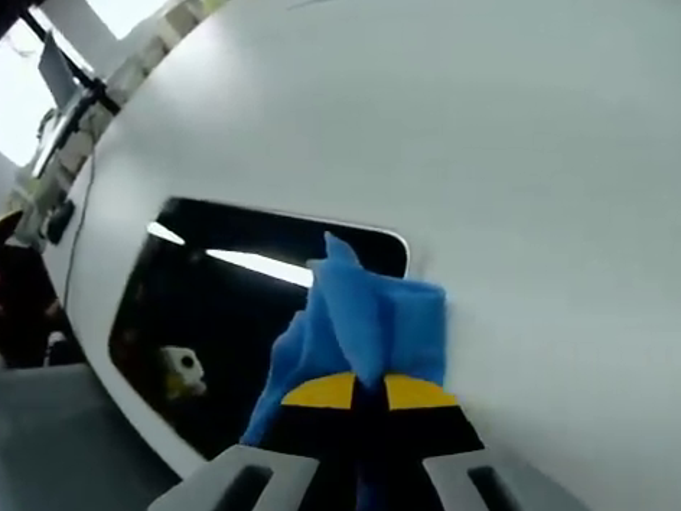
[request] Point to the bunched blue cleaning cloth.
[reply] 359,316
[request] How far away from the viewer does pixel 449,332 sit, in millimetres? Use a full sentence.
[reply] Pixel 449,332 sits 127 mm from the camera.
[request] Taking depth into account, what's the distance between pixel 261,132 and pixel 517,319, in millimetres? Use a full sentence.
[reply] The distance from pixel 261,132 to pixel 517,319 is 228 mm.
[request] Where in the image can you see a round white table?
[reply] 572,129
